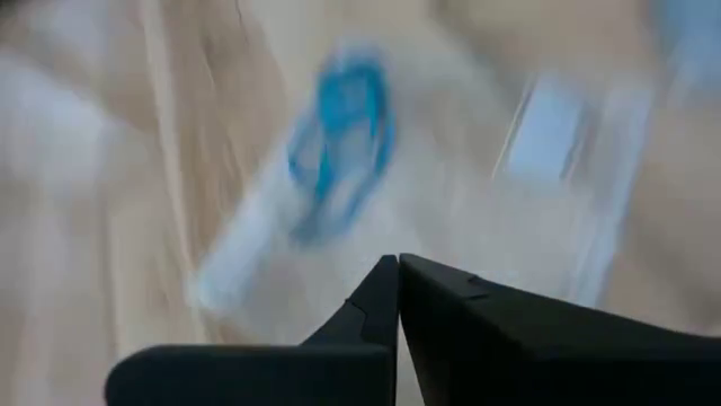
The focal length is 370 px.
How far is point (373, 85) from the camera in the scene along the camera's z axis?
19.8 centimetres

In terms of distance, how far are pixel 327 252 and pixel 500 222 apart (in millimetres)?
76

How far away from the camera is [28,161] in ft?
0.89

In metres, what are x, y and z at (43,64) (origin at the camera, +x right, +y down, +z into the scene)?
(-0.288, -0.126, 0.326)

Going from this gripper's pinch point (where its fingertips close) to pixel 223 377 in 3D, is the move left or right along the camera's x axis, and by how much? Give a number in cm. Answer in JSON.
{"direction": "left", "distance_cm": 2.4}

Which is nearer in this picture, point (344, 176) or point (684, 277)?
point (684, 277)

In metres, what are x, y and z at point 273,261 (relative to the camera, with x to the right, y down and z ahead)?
(-0.043, 0.027, 0.174)

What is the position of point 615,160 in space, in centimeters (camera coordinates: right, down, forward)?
(10.1, -1.8, 14.5)

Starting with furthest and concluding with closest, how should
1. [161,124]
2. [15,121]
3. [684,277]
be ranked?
[15,121] > [161,124] > [684,277]

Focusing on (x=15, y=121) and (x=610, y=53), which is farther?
(x=15, y=121)

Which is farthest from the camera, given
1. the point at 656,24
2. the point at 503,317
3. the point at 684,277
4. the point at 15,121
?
the point at 15,121

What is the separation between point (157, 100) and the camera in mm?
252

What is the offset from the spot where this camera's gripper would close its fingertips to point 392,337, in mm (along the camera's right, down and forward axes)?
(-5, 4, -47)

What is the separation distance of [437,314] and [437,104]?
0.13 metres

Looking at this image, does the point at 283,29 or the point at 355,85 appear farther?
the point at 283,29

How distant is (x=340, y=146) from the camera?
189mm

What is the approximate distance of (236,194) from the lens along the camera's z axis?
0.20 meters

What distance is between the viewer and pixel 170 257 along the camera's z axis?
7.64 inches

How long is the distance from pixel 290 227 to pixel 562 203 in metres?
0.12

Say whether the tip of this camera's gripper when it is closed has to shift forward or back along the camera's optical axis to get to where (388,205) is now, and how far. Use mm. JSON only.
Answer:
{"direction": "forward", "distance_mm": 58}

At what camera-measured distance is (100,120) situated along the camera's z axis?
0.868 feet

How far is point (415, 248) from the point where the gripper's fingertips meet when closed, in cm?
4.8

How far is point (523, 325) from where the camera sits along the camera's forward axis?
5.2cm

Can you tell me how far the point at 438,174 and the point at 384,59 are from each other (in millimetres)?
80

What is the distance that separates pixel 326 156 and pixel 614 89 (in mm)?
134

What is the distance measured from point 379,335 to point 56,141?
320 millimetres

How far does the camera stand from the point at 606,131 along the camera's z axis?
0.15 meters
